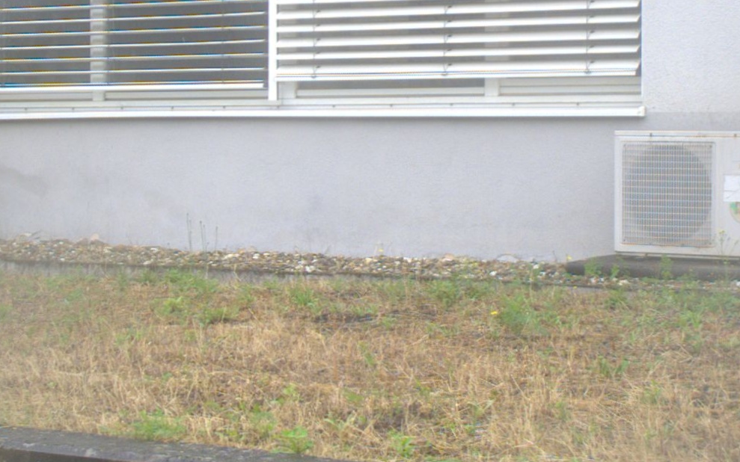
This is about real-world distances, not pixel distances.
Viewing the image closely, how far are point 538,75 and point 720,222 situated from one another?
1.37 metres

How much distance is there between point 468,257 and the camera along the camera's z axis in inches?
472

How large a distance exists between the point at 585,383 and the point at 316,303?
248 centimetres

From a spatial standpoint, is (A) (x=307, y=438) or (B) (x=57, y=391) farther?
(B) (x=57, y=391)

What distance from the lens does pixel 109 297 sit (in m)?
11.0

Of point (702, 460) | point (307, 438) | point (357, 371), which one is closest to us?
point (702, 460)

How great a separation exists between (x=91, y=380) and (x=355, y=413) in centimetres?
130

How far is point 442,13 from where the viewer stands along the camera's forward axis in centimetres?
1350

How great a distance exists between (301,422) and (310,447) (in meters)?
0.64

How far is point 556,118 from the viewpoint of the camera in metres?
11.7

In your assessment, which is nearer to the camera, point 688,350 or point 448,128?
point 688,350

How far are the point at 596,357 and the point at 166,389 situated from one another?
1.67 metres

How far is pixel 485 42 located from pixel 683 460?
237 inches

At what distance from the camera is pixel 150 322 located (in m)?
9.91

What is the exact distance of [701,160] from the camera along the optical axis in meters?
10.9

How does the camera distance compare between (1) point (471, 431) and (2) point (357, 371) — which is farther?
(2) point (357, 371)

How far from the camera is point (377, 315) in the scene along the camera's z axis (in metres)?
10.0

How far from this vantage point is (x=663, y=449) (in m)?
6.20

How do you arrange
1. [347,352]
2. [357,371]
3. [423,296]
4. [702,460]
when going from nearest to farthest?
[702,460], [357,371], [347,352], [423,296]

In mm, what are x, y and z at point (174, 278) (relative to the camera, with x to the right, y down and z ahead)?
(-901, 219, 11804)

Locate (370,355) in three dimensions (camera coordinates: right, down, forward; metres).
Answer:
(0.00, 0.42, 8.68)

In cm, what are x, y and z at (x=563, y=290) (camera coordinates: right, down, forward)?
(81, 25, 1087)

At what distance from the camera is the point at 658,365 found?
8.38m
